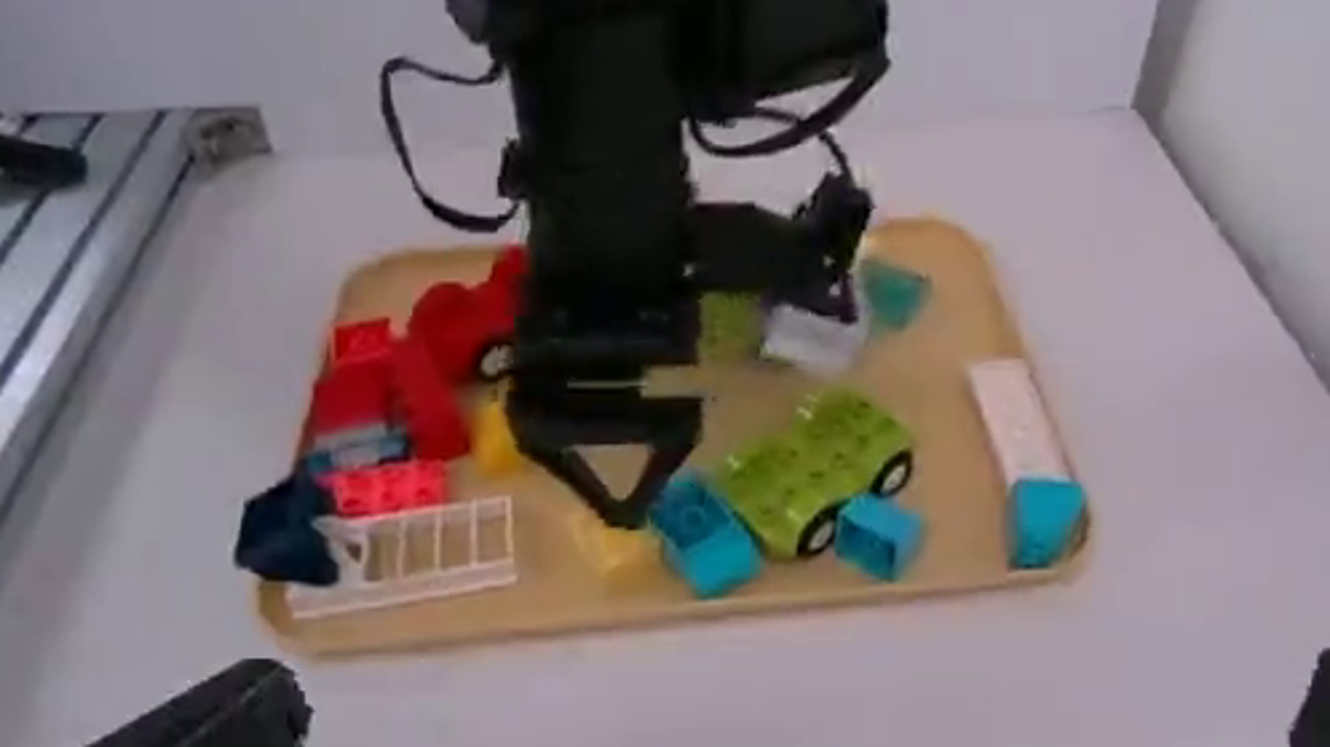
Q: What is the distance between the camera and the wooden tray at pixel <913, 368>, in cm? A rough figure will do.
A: Approx. 58 cm.
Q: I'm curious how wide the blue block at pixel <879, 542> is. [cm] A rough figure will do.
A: Approx. 4 cm.
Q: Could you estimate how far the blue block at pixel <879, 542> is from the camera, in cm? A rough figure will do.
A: Approx. 47 cm.
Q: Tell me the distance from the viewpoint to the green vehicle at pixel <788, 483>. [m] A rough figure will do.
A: Approx. 0.49 m.
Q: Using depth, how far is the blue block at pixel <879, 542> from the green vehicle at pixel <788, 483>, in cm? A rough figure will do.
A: Approx. 5 cm.
